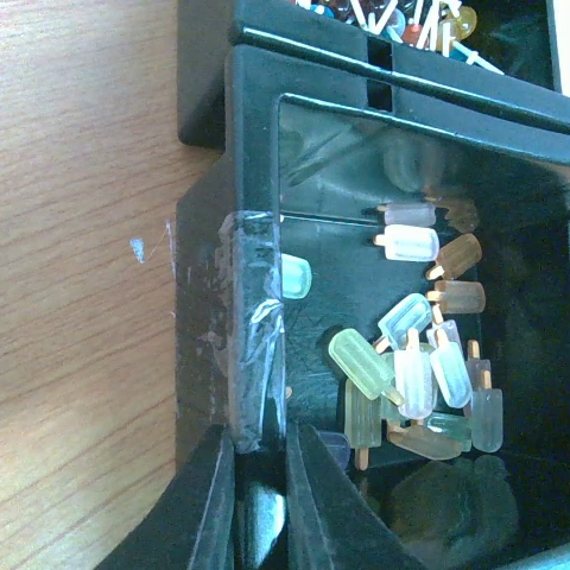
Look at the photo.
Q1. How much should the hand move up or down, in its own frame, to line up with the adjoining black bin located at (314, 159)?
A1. 4.8 centimeters up

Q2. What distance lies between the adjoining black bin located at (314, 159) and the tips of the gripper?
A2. 8.3 centimeters

